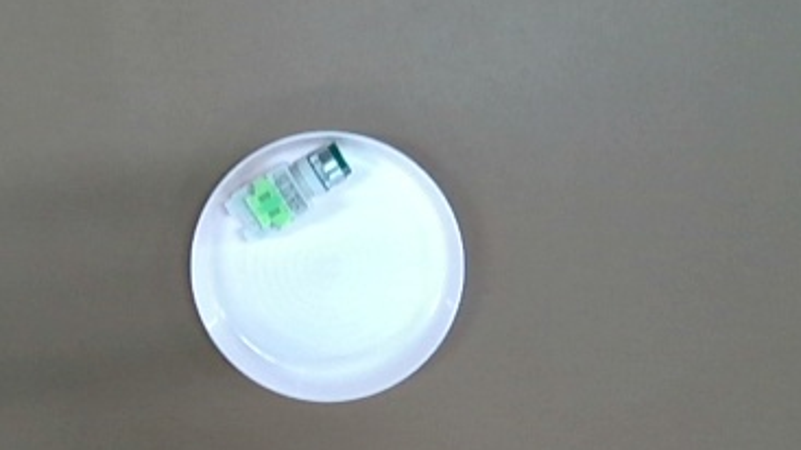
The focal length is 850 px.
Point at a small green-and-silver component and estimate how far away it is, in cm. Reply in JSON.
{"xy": [267, 204], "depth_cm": 54.5}
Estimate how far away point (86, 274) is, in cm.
58.9
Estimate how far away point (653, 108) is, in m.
0.558
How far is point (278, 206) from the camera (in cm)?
54.6
